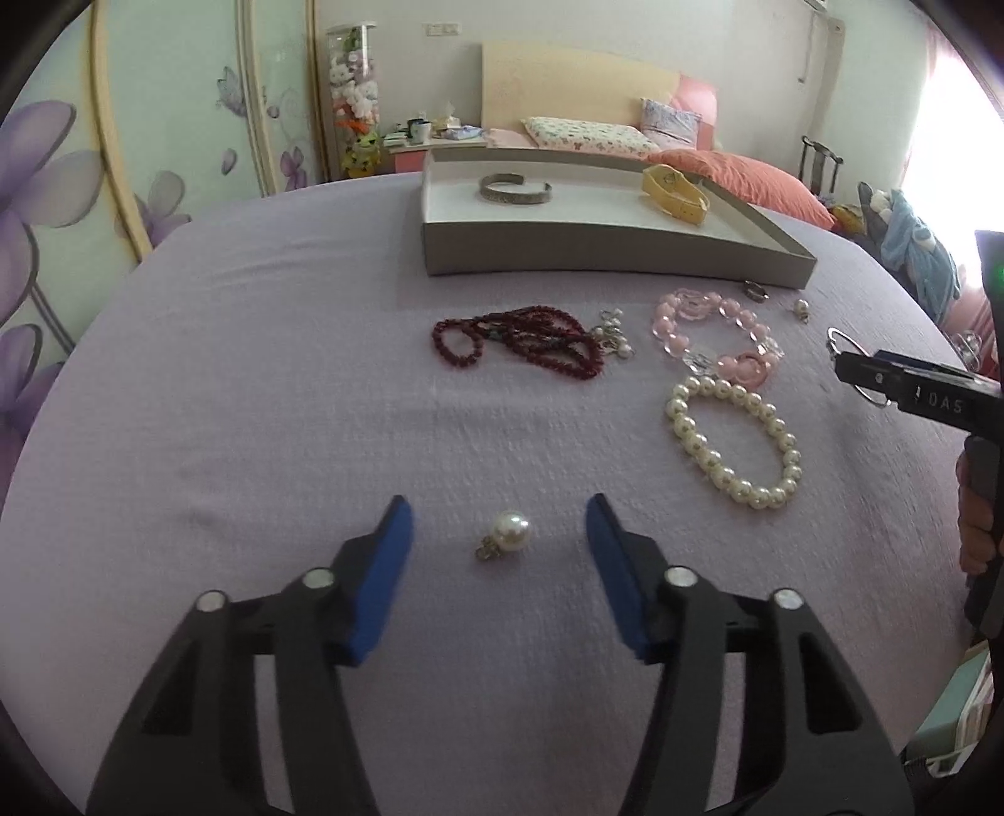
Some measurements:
> in the photo, does the yellow watch have to go down or up to get to the pearl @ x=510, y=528?
down
> From the camera's view, does the pearl sit to the right or to the left of the yellow watch?
left
> The pearl is staying where it is; to get the yellow watch there, must it go farther from the camera or closer to it?
closer
> Does the pearl come in wider than 0.029 meters? Answer yes or no.
no
